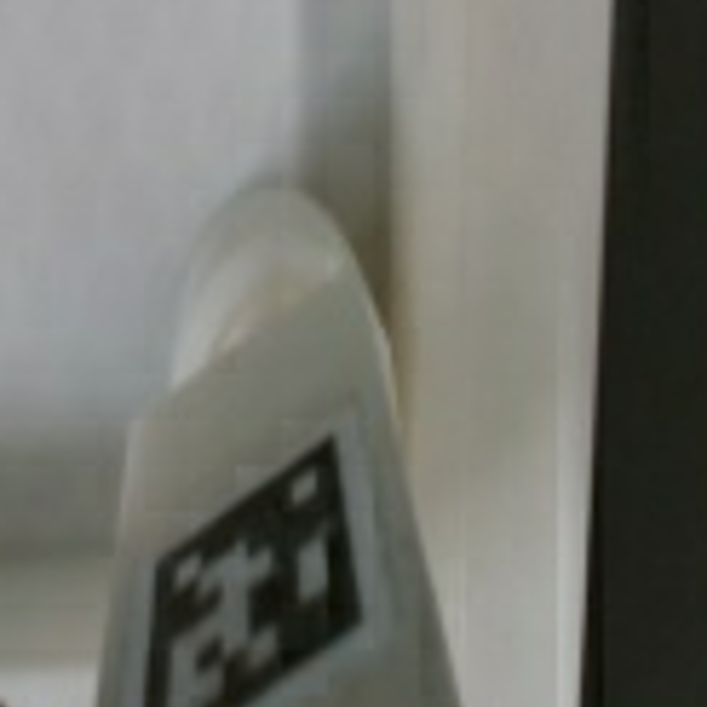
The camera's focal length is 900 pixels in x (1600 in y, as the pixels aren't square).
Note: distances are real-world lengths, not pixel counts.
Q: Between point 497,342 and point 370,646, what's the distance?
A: Close to 6.2 cm.
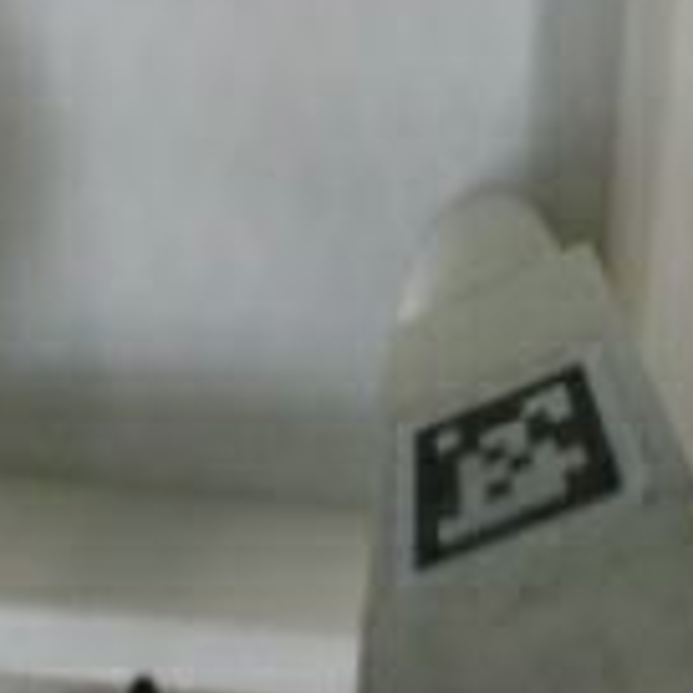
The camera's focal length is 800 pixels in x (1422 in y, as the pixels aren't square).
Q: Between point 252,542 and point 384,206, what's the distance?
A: Close to 4.0 cm.
